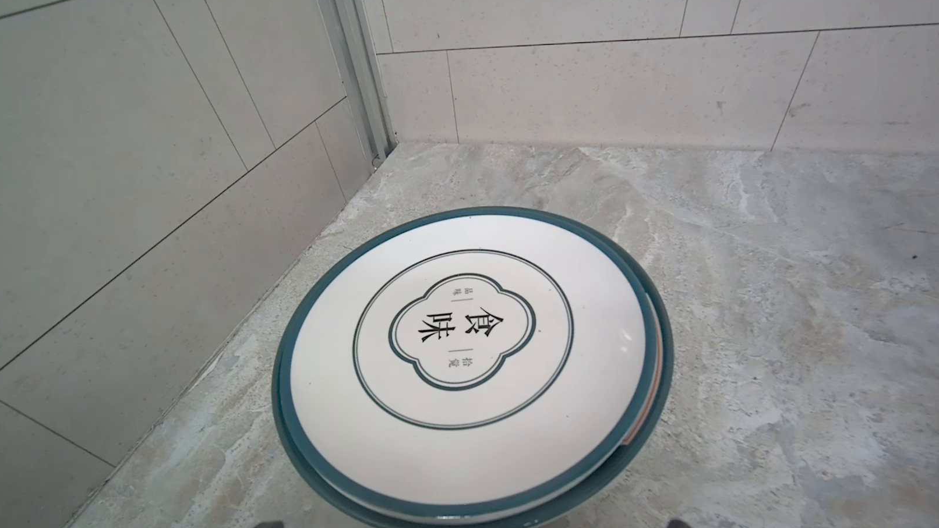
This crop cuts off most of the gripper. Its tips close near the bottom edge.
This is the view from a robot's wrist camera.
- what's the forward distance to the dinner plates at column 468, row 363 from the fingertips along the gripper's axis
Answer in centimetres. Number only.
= 8.9
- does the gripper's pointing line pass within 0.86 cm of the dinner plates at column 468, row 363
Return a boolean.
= false
